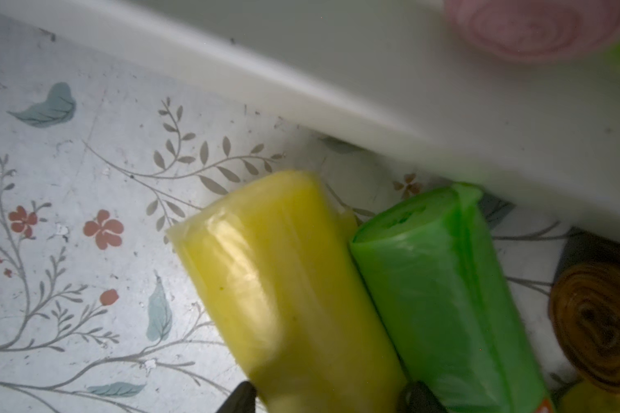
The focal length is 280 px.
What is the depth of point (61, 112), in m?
0.113
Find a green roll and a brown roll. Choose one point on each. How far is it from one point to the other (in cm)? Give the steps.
Green roll: pixel (434, 276), depth ≈ 7.7 cm
Brown roll: pixel (609, 327), depth ≈ 9.5 cm
Gap across the image ≈ 7.0 cm
Depth gap = 9.5 - 7.7 = 1.8 cm
Straight-line distance = √(gap across the image² + depth gap²) = √(7.0² + 1.8²) = 7.2 cm
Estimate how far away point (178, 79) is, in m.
0.109
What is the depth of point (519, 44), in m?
0.083
